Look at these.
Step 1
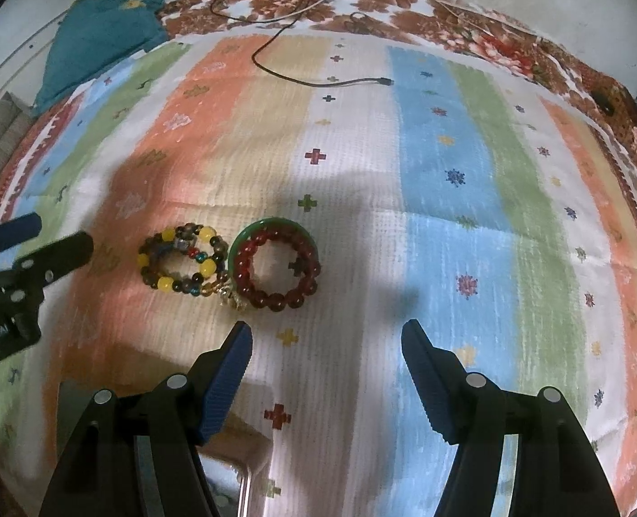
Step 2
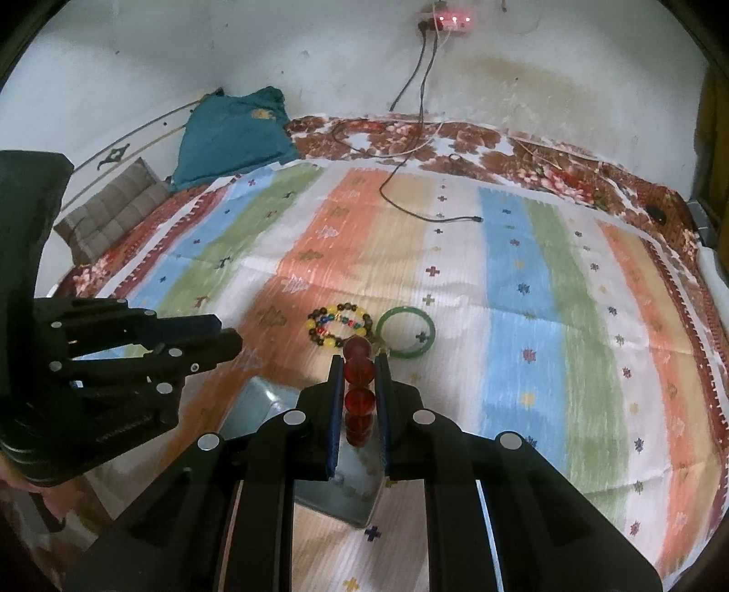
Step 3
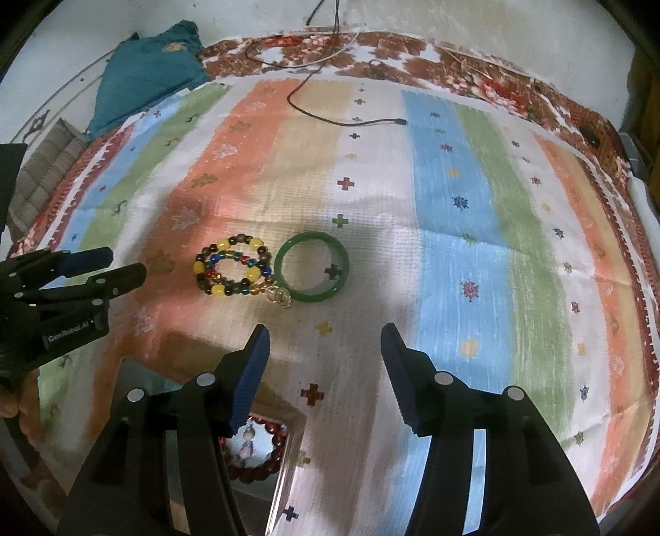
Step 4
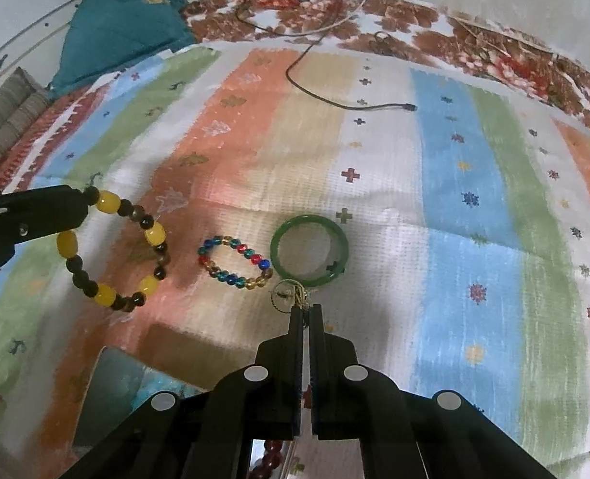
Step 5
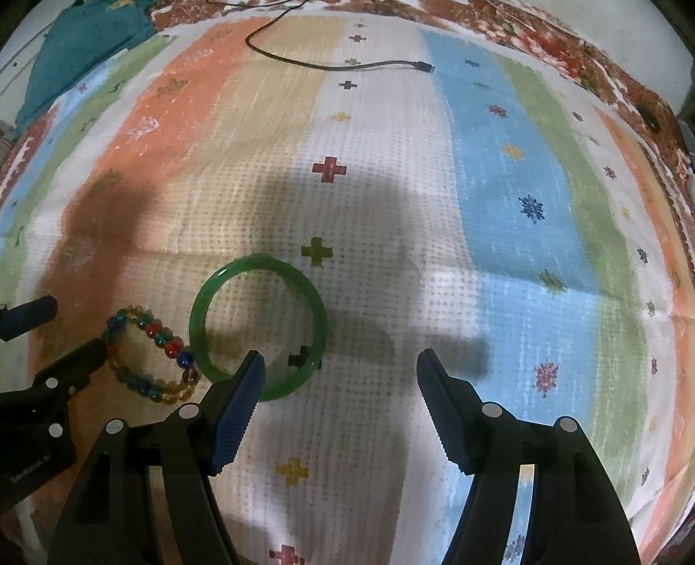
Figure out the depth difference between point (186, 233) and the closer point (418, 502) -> Approx. 4.2 centimetres
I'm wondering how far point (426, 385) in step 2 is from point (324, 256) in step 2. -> Approx. 25.4 centimetres
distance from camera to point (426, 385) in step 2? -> Approx. 28.9 centimetres
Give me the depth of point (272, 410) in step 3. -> Approx. 18.3 centimetres
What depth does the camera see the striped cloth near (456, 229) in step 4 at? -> Approx. 27.3 centimetres
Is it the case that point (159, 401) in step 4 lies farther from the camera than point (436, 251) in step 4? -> Nope
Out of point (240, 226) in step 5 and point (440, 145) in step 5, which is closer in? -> Point (240, 226) in step 5
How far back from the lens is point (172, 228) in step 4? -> Approx. 29.3 centimetres
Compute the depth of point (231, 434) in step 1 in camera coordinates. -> Approx. 15.2 centimetres
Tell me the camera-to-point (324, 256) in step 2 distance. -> Approx. 43.7 centimetres
